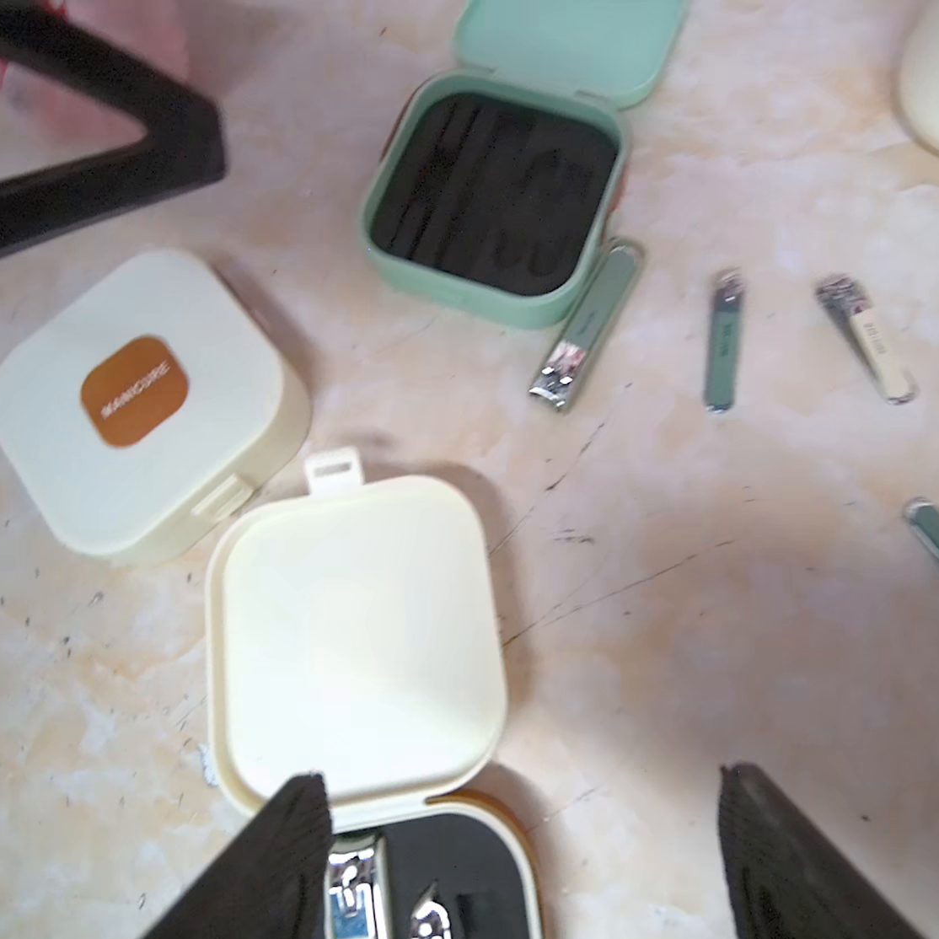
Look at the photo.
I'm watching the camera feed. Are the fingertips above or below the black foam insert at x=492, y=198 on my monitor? Below.
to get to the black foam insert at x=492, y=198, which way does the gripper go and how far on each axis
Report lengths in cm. Left by 1.2 centimeters, up by 8.7 centimeters, forward by 24.0 centimeters.
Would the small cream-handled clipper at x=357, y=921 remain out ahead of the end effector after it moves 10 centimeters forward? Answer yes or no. No.
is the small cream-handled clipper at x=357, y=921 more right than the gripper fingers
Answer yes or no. No.
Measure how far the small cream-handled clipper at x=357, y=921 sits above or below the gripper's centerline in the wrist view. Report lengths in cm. Down by 11.6 centimeters.
